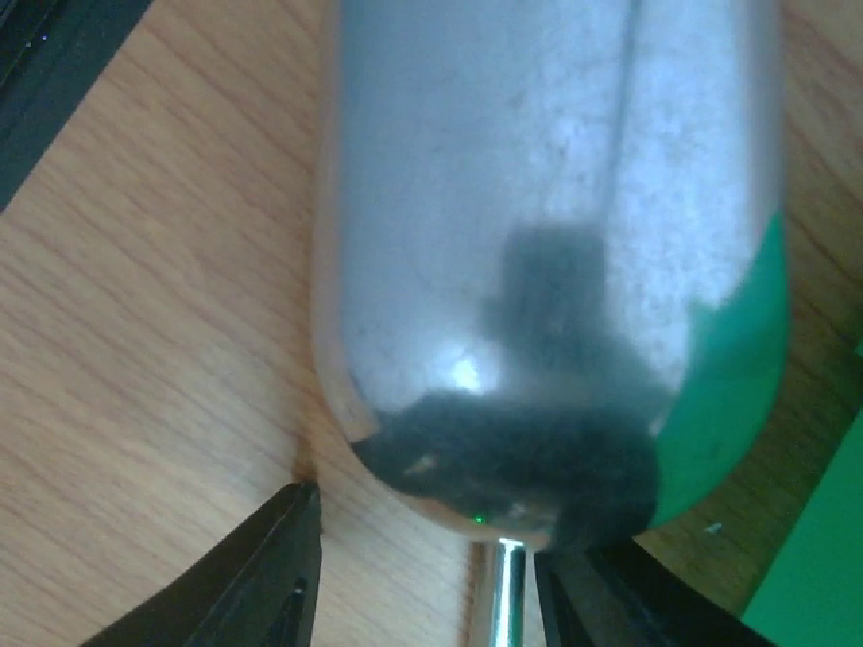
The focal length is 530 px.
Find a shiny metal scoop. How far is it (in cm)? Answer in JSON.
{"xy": [553, 286], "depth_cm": 6.0}
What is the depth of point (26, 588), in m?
0.101
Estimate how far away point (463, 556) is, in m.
0.101
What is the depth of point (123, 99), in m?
0.075
